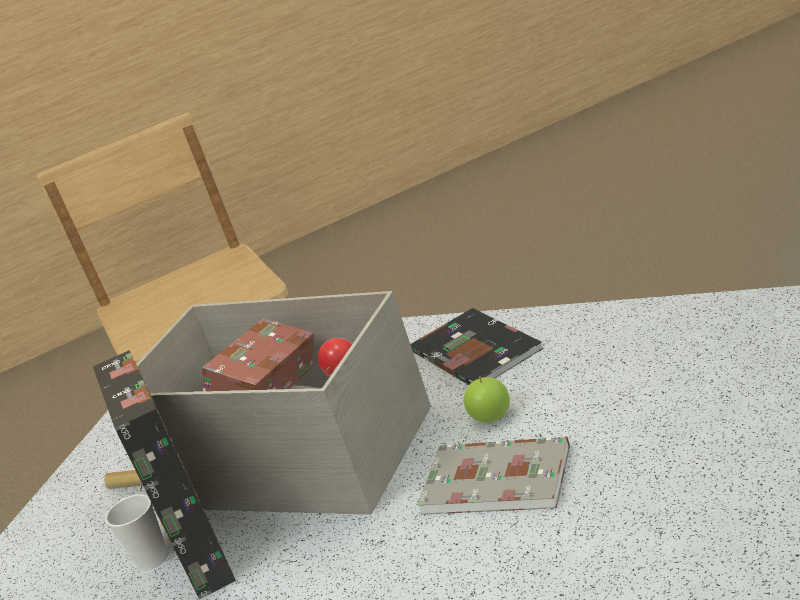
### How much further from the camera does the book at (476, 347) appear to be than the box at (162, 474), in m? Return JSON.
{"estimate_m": 0.44}

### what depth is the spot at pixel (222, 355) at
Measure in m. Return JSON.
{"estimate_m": 1.72}

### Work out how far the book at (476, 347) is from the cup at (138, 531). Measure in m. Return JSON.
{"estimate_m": 0.64}

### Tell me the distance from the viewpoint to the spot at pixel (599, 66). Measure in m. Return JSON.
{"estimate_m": 4.54}

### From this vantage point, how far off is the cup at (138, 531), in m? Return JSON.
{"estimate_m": 1.64}

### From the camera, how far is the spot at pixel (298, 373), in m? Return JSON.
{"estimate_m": 1.78}

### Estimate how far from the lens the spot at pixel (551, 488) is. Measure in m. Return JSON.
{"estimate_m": 1.55}

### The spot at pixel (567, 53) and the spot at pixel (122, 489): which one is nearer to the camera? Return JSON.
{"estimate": "spot at pixel (122, 489)"}

